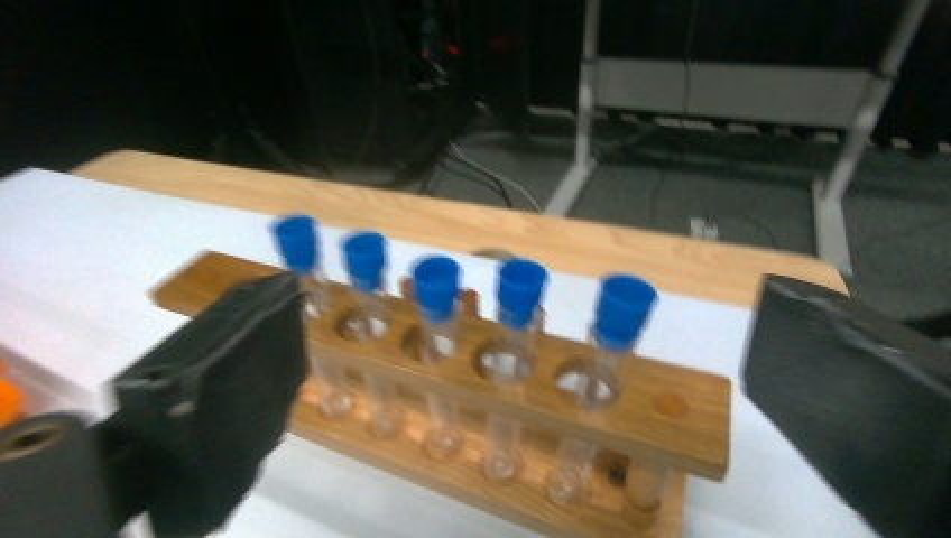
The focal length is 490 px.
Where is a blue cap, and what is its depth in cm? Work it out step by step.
Pixel: (523, 274)
Edge pixels: (522, 258), (522, 328)
Span in the image = 328 - 258 = 70 px
Actual span ≈ 2.3 cm
Distance = focal length · actual span / span in the image = 490 · 2.3 / 70 = 16.1 cm
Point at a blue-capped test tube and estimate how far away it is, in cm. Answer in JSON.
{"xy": [294, 229], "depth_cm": 18.0}
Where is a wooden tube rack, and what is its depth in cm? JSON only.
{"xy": [662, 427], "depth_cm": 15.1}
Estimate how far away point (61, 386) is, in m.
0.292
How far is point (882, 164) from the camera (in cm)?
167.3
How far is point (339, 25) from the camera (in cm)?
138.2
